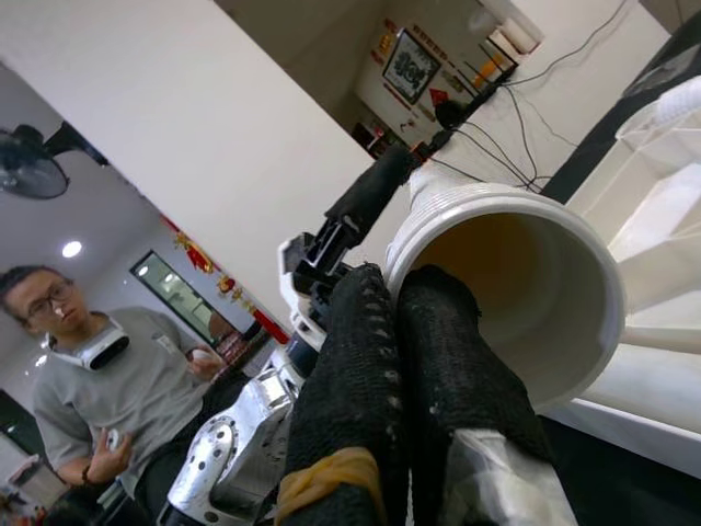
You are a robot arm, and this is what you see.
Question: Can you measure pixel (628,443) to pixel (679,384) (centimetres)? Return JSON.
Answer: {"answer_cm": 3.9}

Question: Pick the nearer of pixel (628,443) and pixel (676,273). Return JSON.
Answer: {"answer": "pixel (628,443)"}

Question: How far does pixel (552,501) lie from the point of view of this shot (centimetres)? Return JSON.
Answer: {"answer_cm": 6.3}

Question: Not the pixel distance, the real one: how far is pixel (652,423) from pixel (540,473) (centimetres)? Return JSON.
Answer: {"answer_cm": 15.2}

Question: If I'm looking through this camera, how far away is pixel (587,420) (centimetres)? Return JSON.
Answer: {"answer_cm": 23.5}

Question: Please report the distance between the lens and pixel (679,384). (in centimetres) Return JSON.
Answer: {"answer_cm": 21.9}

Question: From where the camera sits, does pixel (540,473) lie nearer than pixel (652,423)? Return JSON.
Answer: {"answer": true}

